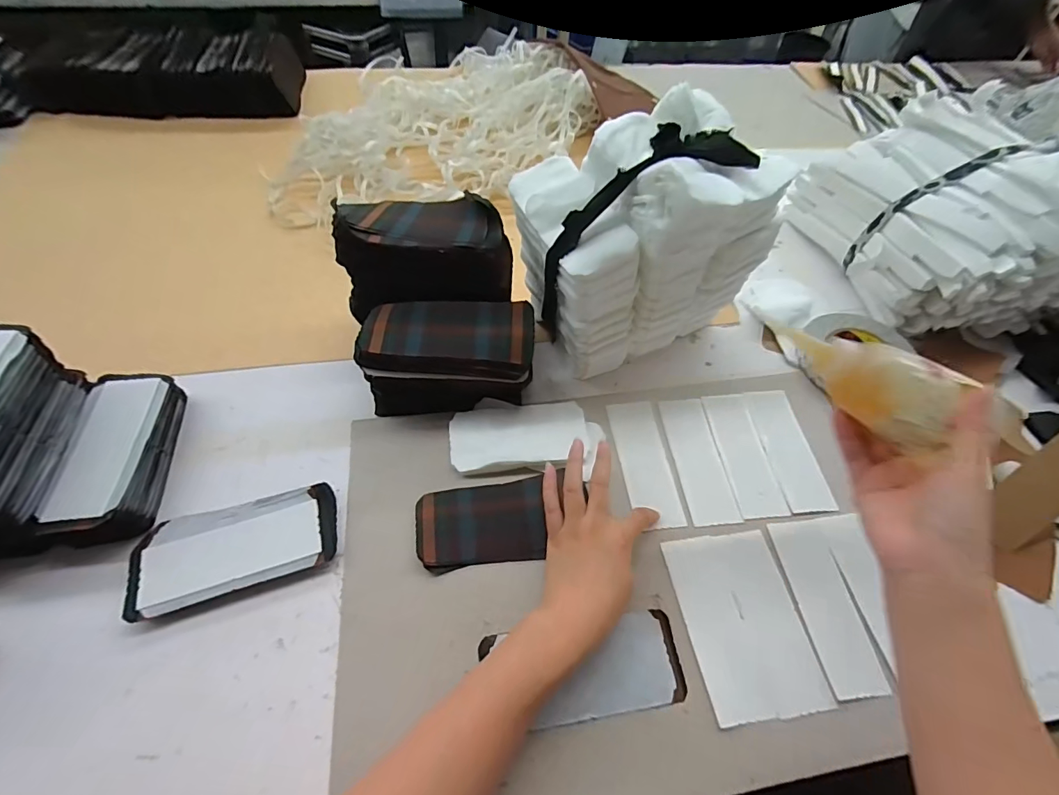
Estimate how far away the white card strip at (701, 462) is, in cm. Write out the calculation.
Edges: (679, 400), (718, 525)
Physical size ≈ 14.4 cm
Apparent size = √((718 - 679)² + (525 - 400)²) = 131 px
Focal length ≈ 450 px
Distance = focal length × physical size / apparent size = 450 × 14.4 / 131 = 49.5 cm
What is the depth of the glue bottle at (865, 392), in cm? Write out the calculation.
Edges: (766, 324), (955, 419)
Physical size ≈ 15.5 cm
Apparent size = √((955 - 766)² + (419 - 324)²) = 212 px
Distance = focal length × physical size / apparent size = 450 × 15.5 / 212 = 32.9 cm
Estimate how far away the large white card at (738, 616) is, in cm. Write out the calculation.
Edges: (717, 535), (778, 719)
Physical size ≈ 17.4 cm
Apparent size = √((778 - 717)² + (719 - 535)²) = 194 px
Distance = focal length × physical size / apparent size = 450 × 17.4 / 194 = 40.4 cm
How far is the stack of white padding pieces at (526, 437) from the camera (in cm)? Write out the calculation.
Edges: (449, 433), (603, 439)
Physical size ≈ 16.6 cm
Apparent size = √((603 - 449)² + (439 - 433)²) = 154 px
Distance = focal length × physical size / apparent size = 450 × 16.6 / 154 = 48.5 cm
